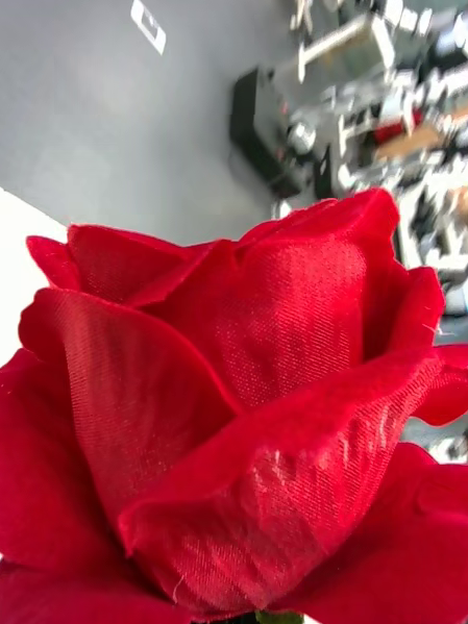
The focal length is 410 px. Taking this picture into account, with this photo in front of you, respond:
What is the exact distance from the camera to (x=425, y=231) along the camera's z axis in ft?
6.524

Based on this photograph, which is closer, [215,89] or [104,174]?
[104,174]

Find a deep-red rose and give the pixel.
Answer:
(239, 418)

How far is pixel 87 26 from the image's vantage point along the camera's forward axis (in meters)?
1.710

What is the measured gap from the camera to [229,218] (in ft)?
7.897

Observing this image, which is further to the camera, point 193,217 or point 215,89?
point 215,89

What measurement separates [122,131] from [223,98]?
109.9 centimetres

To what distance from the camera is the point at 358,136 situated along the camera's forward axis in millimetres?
4196

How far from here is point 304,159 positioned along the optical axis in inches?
116.86

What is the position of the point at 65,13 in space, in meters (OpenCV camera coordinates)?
(-0.674, -1.196, 1.624)

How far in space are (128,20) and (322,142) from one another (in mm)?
2037

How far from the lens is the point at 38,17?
1.510m

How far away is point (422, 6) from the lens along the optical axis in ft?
12.669

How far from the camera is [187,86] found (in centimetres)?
227.2

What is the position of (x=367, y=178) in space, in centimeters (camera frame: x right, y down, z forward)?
(128.2, -128.3, 391.7)

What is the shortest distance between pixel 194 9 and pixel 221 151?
904 mm

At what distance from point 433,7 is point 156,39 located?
3175 mm

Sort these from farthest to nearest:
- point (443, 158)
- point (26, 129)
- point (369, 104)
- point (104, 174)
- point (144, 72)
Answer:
point (443, 158), point (369, 104), point (144, 72), point (104, 174), point (26, 129)
